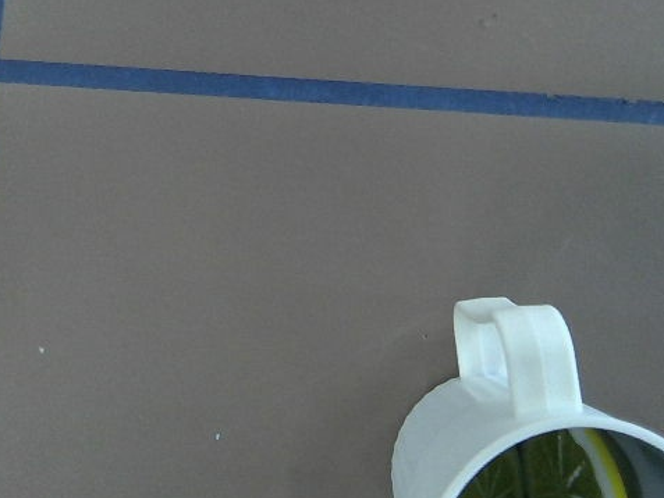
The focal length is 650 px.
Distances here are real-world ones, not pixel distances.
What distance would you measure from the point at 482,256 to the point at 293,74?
0.107 metres

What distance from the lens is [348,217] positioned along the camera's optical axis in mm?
262

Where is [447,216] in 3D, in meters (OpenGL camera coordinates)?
(0.047, 0.013, -0.262)

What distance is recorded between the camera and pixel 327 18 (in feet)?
0.871

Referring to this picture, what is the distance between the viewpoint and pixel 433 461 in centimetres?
19.2

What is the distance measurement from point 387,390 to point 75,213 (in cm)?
14.5

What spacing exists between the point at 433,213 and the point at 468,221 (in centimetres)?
1.4

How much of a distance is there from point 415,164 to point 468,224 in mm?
32

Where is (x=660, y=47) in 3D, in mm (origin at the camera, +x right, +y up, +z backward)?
(135, 83, -266)

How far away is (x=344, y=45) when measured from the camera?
26.5 cm

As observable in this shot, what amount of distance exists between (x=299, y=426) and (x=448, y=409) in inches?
2.62

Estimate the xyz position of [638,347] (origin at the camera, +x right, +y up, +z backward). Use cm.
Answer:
(12.1, -3.9, -26.1)

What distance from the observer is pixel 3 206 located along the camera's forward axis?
26.1 centimetres

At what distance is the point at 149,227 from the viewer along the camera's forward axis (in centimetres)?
26.1

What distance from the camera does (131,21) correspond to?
10.43 inches

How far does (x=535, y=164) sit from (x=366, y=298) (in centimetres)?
8.7

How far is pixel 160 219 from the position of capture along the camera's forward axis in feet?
0.859

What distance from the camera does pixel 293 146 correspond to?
0.864 ft
